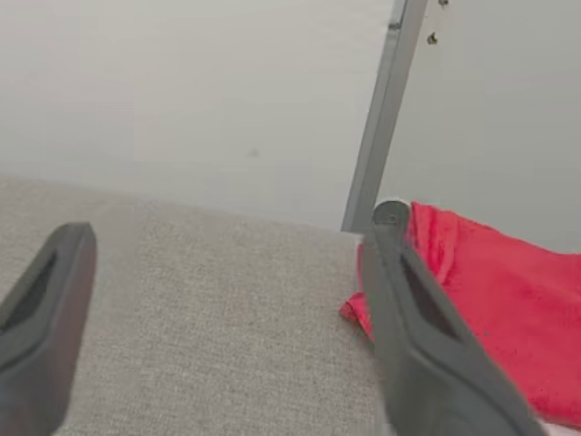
Input: checking depth order, the spot at pixel column 356, row 126 or the spot at pixel column 170, row 308 nearer the camera?
Output: spot at pixel column 170, row 308
Input: Check whether the distance from the camera to the spot at pixel column 257, row 280 is below 210 mm.
Output: No
Input: Is the distance from the camera to the spot at pixel column 85, row 198 greater than the distance to the spot at pixel column 539, row 179?
Output: No
Input: Give an estimate of the distance between the spot at pixel column 170, row 308 and the spot at pixel column 356, row 126. (in millimetres)
Output: 286
Input: Can you tell if the spot at pixel column 166, row 77 is closer to the camera than the spot at pixel column 413, row 377?
Output: No
Input: I'm wondering how far the spot at pixel column 85, row 198 is from the spot at pixel column 166, row 77. (in millimetres)
Output: 160
